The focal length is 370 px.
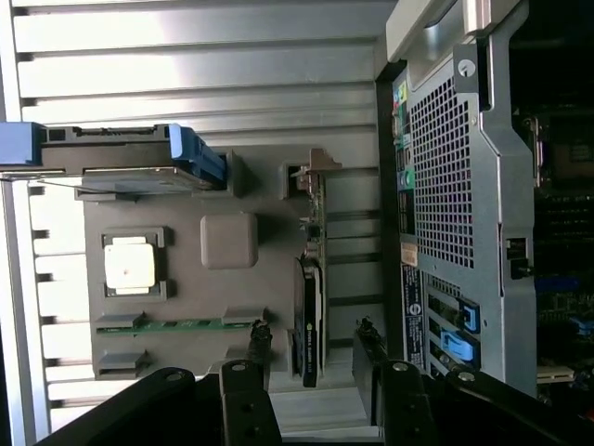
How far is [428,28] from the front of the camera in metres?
0.22

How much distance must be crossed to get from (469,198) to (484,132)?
0.121ft

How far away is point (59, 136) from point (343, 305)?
0.26m

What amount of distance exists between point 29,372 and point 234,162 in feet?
0.91

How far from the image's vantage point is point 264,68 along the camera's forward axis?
330 millimetres

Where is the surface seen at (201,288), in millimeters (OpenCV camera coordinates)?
(-85, 55, 331)

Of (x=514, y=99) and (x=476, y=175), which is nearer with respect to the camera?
(x=476, y=175)

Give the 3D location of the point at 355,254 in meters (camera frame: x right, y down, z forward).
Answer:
(0.055, 0.025, 0.340)

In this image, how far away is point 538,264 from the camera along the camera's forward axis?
326 millimetres

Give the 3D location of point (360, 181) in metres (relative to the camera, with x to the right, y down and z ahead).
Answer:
(0.059, -0.042, 0.337)

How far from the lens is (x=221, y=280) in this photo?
33.2 cm

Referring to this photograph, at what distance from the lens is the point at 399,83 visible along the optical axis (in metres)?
0.30

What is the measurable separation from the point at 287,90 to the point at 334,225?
0.427 feet

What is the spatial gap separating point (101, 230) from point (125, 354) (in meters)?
0.11

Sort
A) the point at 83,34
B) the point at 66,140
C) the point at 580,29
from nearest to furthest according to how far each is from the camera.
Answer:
the point at 66,140 → the point at 580,29 → the point at 83,34

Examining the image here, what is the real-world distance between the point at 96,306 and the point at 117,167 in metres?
0.20

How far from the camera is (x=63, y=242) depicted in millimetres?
334

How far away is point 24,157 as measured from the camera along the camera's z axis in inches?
6.77

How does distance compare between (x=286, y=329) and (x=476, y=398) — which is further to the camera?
(x=286, y=329)

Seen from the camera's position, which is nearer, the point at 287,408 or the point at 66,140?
the point at 66,140

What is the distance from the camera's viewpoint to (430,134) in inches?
9.75

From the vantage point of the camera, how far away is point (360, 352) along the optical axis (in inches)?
5.18

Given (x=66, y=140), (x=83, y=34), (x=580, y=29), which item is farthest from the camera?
(x=83, y=34)
